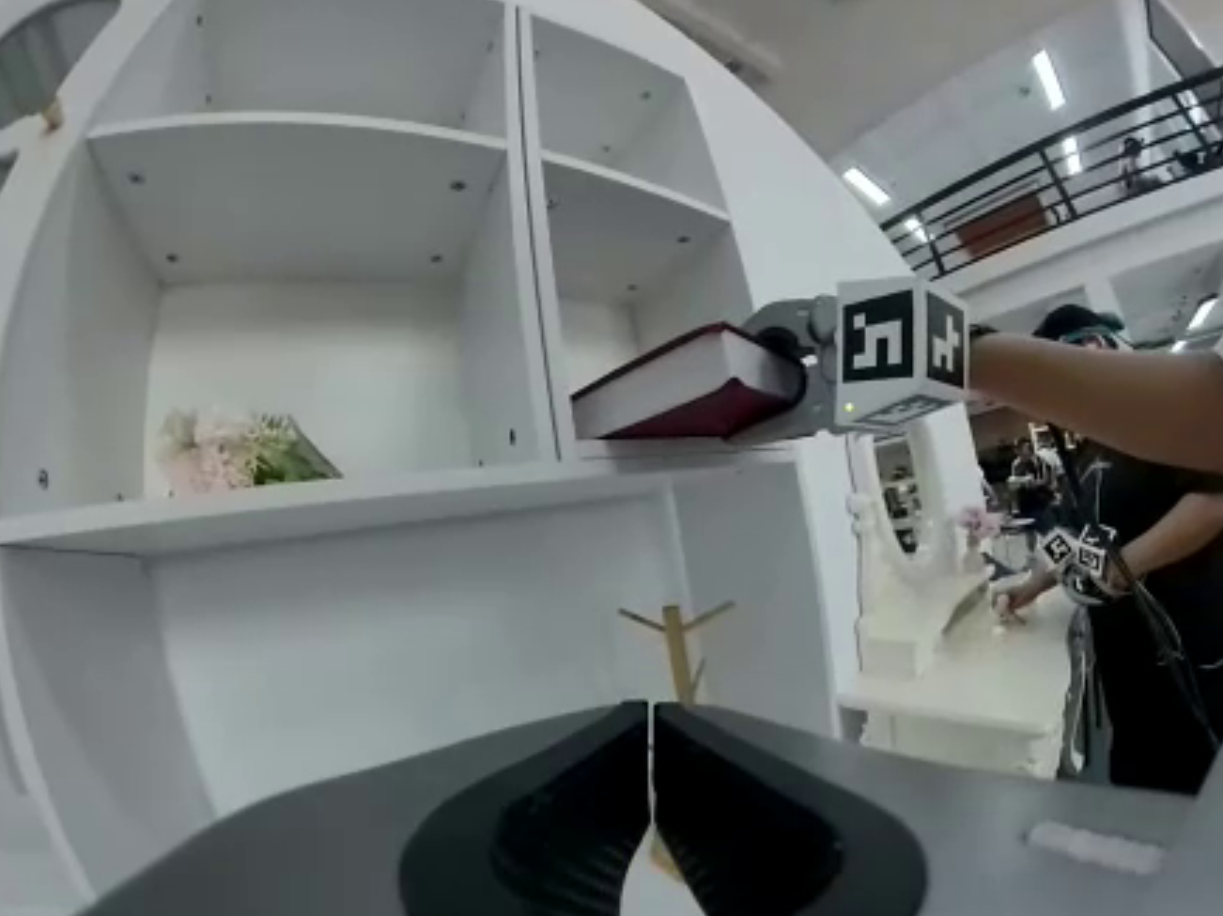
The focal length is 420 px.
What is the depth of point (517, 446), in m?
0.346
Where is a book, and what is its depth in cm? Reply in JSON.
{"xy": [711, 379], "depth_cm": 27.8}
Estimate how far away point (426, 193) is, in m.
0.341
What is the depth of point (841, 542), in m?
0.948
